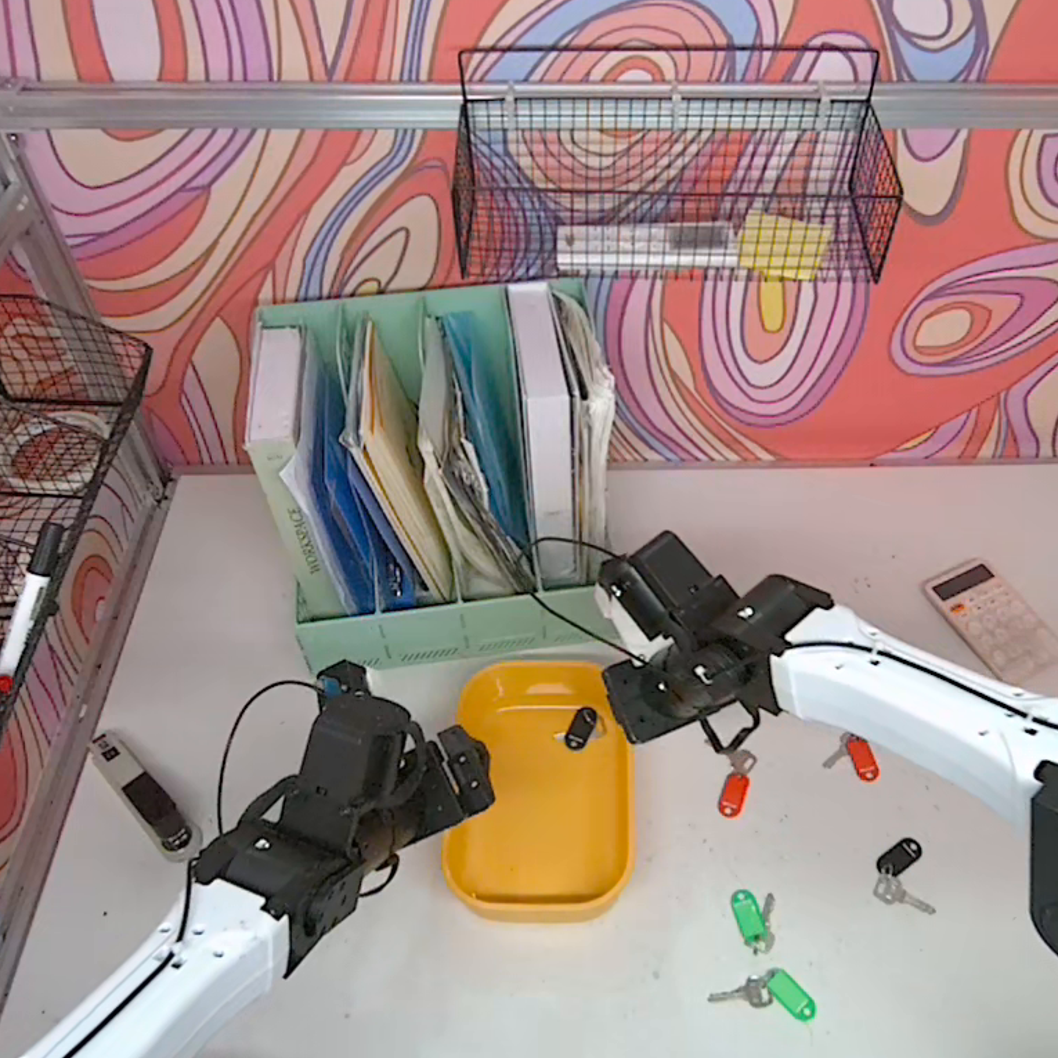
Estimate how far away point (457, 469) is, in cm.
92.3
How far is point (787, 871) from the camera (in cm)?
92.2
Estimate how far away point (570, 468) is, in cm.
99.0
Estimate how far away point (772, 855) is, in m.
0.919
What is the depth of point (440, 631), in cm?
100.9
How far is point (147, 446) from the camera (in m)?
1.212
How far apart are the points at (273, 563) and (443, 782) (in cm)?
34.7
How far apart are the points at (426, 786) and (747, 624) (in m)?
0.278
